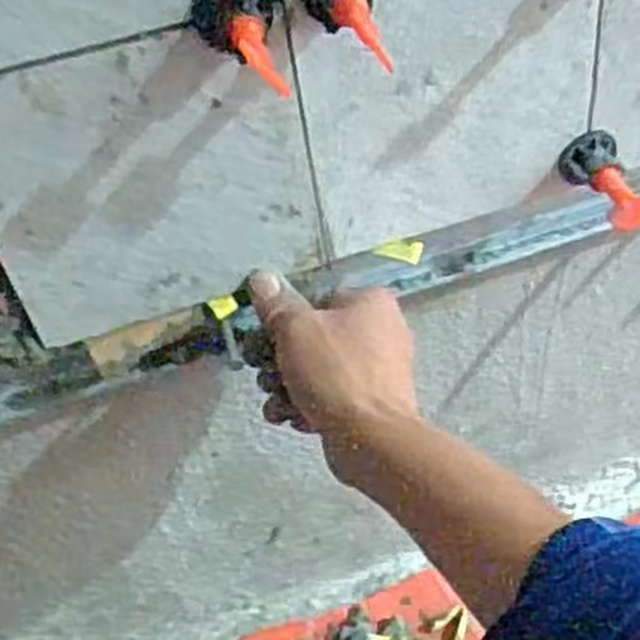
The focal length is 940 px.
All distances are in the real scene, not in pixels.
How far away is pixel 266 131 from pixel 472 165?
0.380 feet

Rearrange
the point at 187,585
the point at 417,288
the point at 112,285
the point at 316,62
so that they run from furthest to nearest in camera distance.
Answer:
the point at 187,585
the point at 417,288
the point at 112,285
the point at 316,62

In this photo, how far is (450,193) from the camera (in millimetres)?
490

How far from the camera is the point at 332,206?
1.553ft

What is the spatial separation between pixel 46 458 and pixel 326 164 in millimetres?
256

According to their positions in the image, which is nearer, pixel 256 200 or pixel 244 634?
pixel 256 200

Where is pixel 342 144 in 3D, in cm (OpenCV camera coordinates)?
(1.1, -8.4, 45.0)

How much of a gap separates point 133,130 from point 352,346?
13.8 cm

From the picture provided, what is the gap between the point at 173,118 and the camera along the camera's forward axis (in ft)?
1.356

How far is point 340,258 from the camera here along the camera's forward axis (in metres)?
0.500

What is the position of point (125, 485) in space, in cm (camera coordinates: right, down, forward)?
(-12.4, 10.6, 61.1)

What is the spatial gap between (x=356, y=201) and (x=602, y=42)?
0.472 ft

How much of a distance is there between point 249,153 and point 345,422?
131mm

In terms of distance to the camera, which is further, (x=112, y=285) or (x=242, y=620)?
(x=242, y=620)

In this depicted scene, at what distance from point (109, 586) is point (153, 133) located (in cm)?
39.0

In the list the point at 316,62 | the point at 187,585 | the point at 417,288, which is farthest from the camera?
the point at 187,585

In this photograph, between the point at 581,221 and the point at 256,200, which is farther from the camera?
the point at 581,221

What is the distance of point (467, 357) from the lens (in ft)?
2.044

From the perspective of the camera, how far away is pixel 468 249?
54.7cm

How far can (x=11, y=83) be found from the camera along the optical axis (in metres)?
0.381

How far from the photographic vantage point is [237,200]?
45.3 centimetres

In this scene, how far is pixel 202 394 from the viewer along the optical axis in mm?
574

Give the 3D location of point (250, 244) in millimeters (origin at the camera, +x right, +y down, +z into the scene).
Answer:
(-34, -38, 473)
